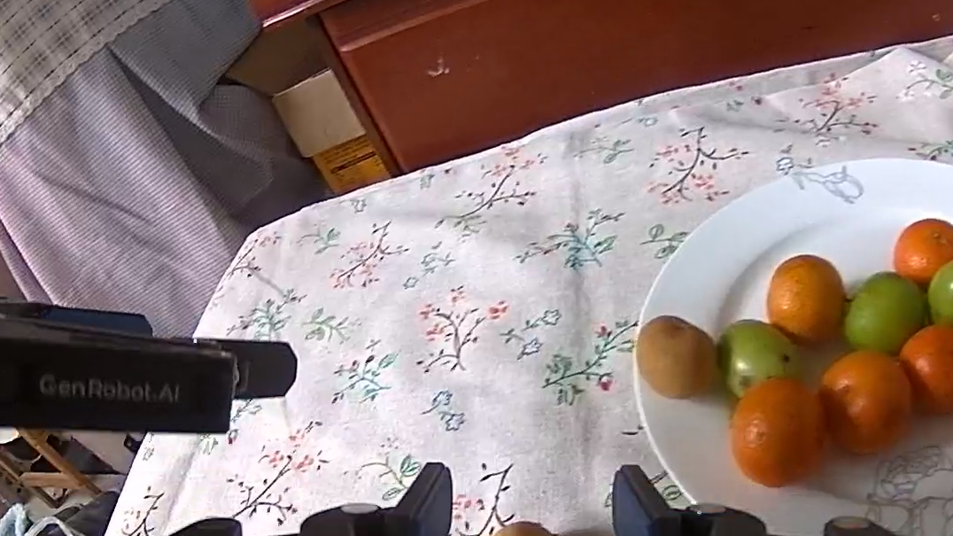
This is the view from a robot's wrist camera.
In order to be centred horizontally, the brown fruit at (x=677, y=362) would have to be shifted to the left.
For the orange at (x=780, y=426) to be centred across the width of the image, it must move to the left.
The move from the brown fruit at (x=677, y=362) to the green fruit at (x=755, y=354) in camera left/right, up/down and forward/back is 1 in right, 0 in up and 0 in back.
